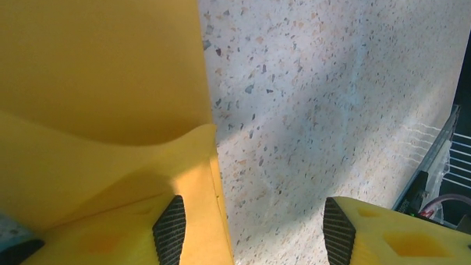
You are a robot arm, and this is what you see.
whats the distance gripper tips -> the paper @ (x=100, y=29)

Something like 0.066 m.

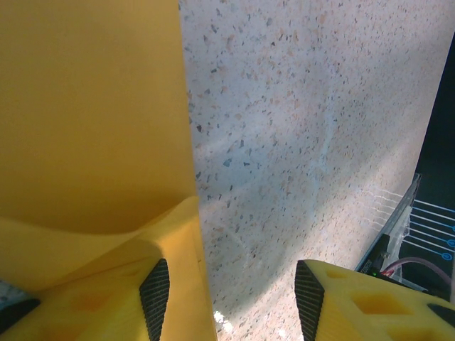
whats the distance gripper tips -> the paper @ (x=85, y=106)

Something like 0.066 m.

